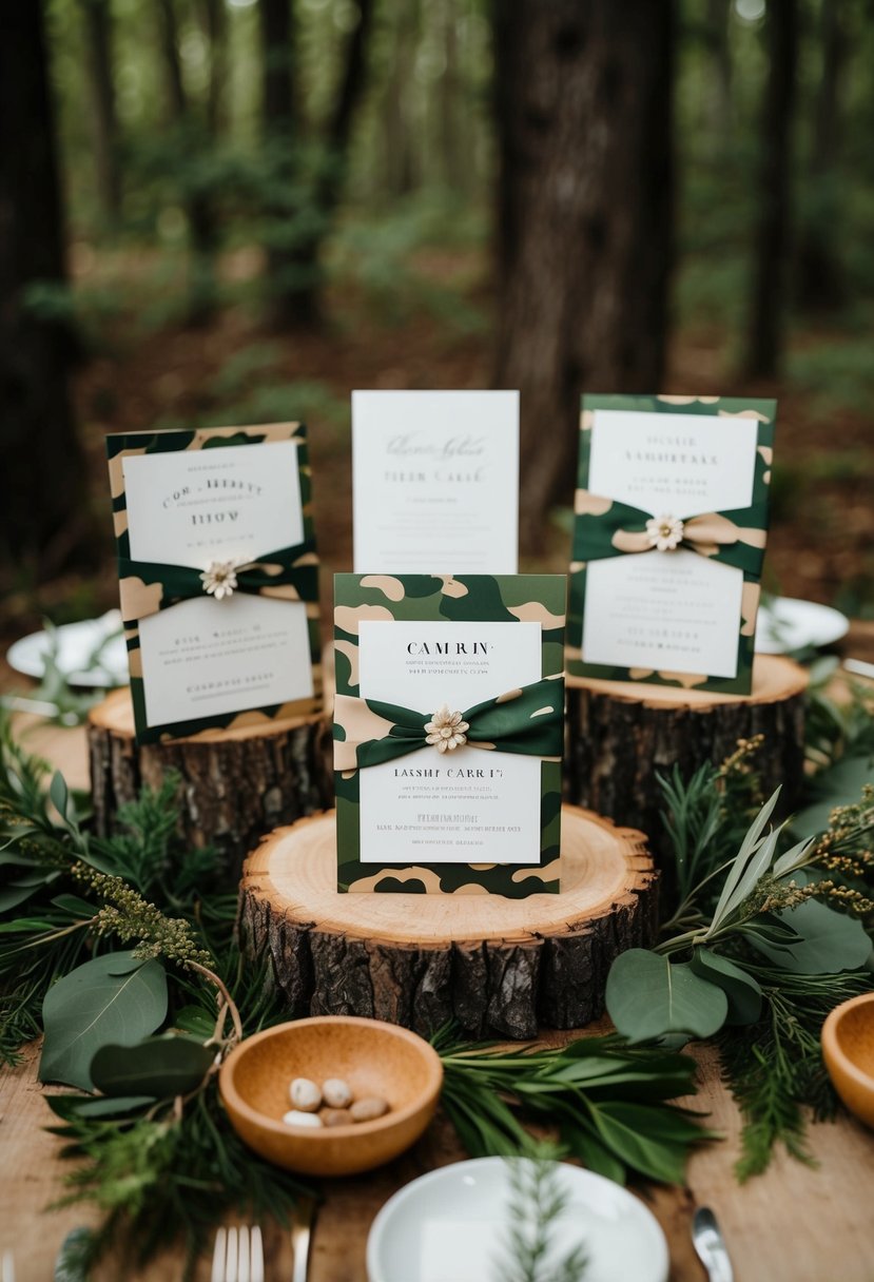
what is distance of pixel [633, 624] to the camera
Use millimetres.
Around 1105 mm
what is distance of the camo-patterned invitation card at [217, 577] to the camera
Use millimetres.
Around 1038 mm
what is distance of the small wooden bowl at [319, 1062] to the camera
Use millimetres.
Around 855 mm
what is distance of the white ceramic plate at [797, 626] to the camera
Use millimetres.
Around 1394 mm
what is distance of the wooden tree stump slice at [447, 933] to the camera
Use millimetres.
Around 894 mm
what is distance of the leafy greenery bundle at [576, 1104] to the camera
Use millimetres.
Around 861 mm
